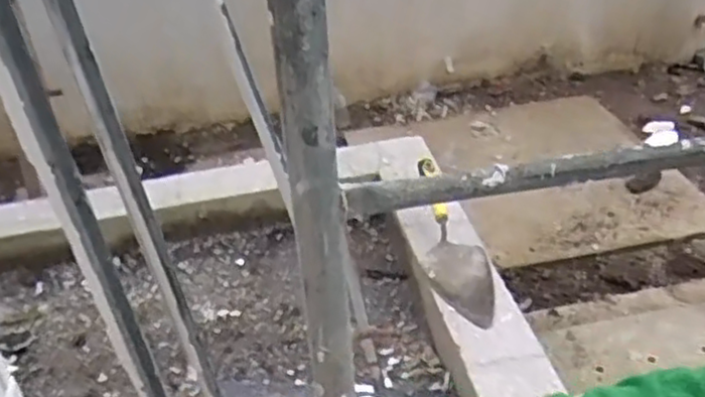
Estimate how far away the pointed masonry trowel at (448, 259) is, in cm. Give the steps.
Endpoints: (421, 159), (485, 329)
Actual size: about 28.9 cm
Size in pixels = sqrt((485 - 421)^2 + (329 - 159)^2) = 182 px
Focal length: about 720 px
Depth = focal length * actual size / size in pixels = 720 * 28.9 / 182 = 114.3 cm
